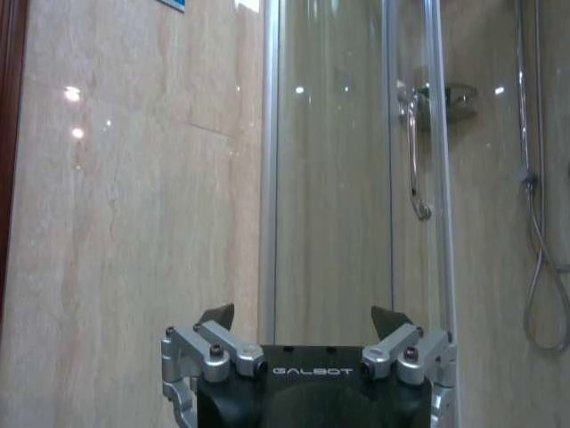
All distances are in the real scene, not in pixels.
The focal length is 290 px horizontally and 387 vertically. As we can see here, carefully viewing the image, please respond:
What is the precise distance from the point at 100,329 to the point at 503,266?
1.255 m

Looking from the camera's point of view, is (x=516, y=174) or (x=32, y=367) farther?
(x=516, y=174)

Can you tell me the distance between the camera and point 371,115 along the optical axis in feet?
1.840

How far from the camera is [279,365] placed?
0.436 feet

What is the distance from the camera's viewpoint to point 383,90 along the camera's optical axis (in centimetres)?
53.9

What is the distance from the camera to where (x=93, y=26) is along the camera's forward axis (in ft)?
1.951

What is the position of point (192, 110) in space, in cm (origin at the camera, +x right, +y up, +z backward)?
(-23.8, 19.4, -70.5)

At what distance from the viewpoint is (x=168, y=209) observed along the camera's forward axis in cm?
65.5

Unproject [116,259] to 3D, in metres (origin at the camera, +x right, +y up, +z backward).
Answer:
(-0.357, -0.066, -0.589)

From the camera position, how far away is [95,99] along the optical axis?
58.9 cm

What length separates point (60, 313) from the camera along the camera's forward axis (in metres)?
0.533

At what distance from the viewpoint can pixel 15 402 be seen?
0.492 m

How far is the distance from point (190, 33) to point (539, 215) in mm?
1182

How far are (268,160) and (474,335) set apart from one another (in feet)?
3.093

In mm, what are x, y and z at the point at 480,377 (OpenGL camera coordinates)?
(708, -451, -1077)

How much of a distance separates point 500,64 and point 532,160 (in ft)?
1.024

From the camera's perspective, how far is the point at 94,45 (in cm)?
59.4

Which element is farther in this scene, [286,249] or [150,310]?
[286,249]

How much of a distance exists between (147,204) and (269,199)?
29.6 cm

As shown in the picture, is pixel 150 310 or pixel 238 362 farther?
pixel 150 310

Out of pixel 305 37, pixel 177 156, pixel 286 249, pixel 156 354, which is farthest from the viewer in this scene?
pixel 305 37

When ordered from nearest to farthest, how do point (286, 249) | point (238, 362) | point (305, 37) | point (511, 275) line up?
point (238, 362) < point (286, 249) < point (305, 37) < point (511, 275)

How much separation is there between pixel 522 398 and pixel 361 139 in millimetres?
952
